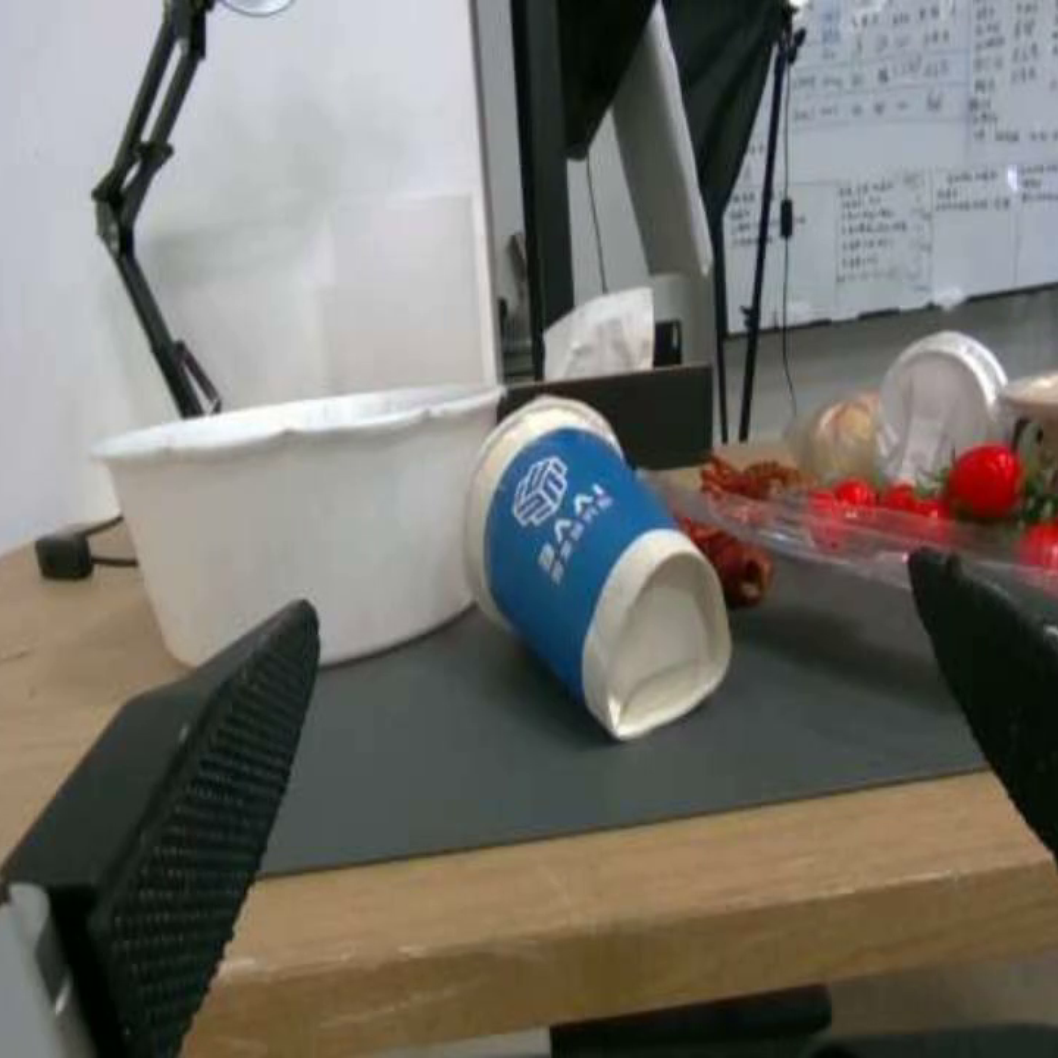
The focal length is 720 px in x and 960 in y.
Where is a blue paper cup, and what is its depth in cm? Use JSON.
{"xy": [581, 563], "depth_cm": 26.0}
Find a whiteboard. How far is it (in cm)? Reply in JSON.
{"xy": [948, 119], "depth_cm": 248.3}
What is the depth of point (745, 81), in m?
1.334
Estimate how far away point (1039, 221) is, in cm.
258.4
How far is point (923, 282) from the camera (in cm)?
258.7
